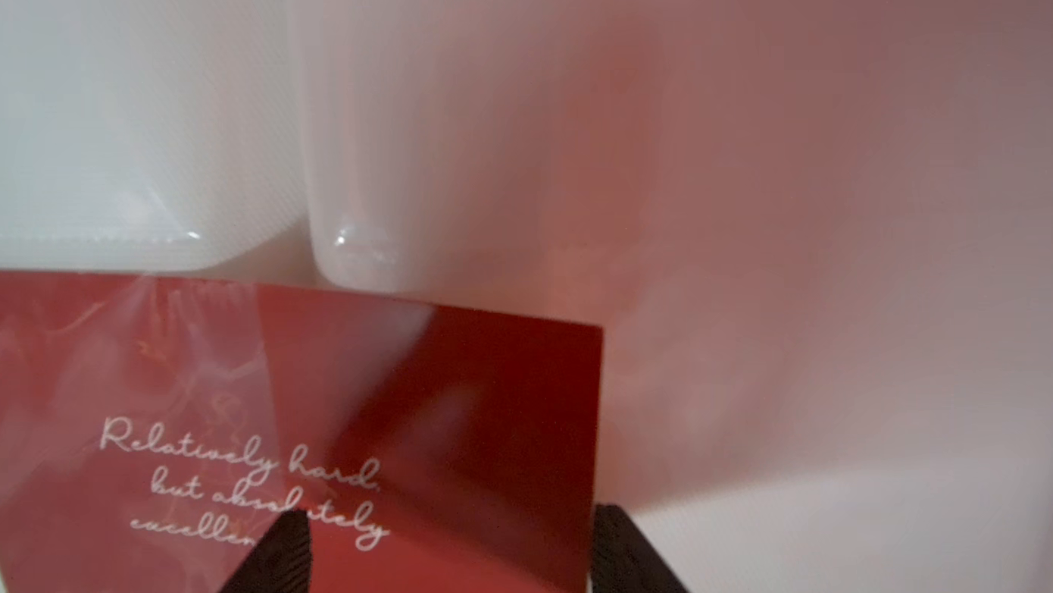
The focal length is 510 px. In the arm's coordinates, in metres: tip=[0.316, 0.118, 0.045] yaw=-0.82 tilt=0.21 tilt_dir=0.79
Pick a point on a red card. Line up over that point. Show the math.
Red card: pixel (158, 407)
Going straight down, the gripper lands at: (458, 514)
Error right in the picture ≈ -0.064 m
Error up in the picture ≈ 0.015 m
Picture right, in the arm's axes = (cos(yaw), sin(yaw)) = (cos(-0.82), sin(-0.82)) = (0.682, -0.731)
Picture up, in the arm's axes = (-sin(yaw), cos(yaw)) = (0.731, 0.682)
Move = error right · picture right + error up · picture up = -0.064 · (0.682, -0.731) + 0.015 · (0.731, 0.682) = (-0.033, 0.057) m
Goal = tip + move = (0.316, 0.118) + (-0.033, 0.057) = (0.283, 0.175) m
Distance to move = √((-0.033)² + 0.057²) = 0.066 m
Lined up already (within 0.02 m)? 0.066 ≥ 0.02, so no
